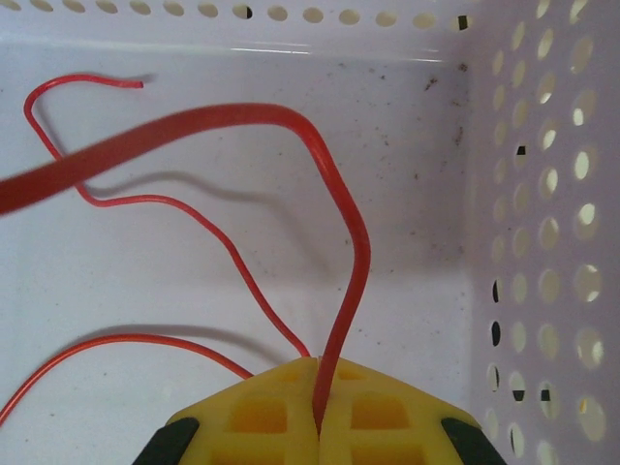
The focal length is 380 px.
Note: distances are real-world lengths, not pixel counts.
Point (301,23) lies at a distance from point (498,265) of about 123 mm.
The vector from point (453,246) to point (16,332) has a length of 186 mm.
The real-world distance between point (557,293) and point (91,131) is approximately 192 mm.
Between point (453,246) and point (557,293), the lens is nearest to point (557,293).
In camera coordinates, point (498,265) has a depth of 134 mm.
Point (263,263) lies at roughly 159 mm from the camera.
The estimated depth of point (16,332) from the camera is 160 mm.
